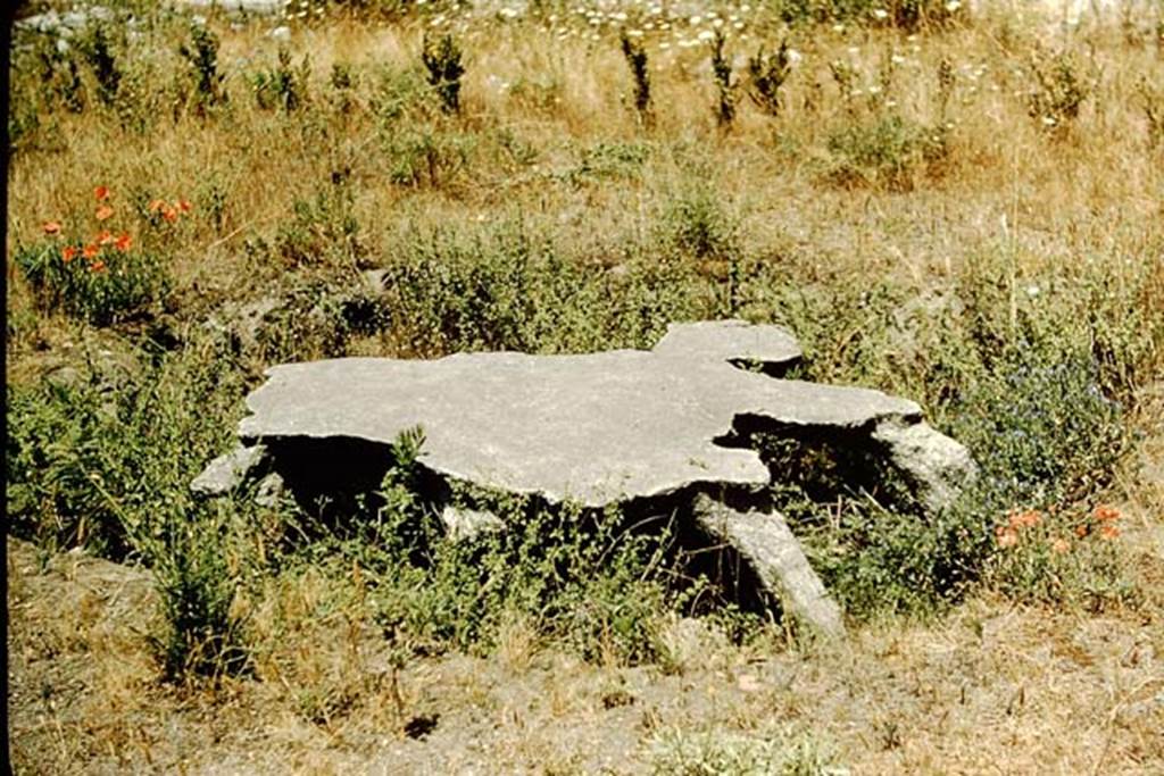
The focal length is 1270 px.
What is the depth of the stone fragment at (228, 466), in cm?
508.6
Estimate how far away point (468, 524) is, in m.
4.570
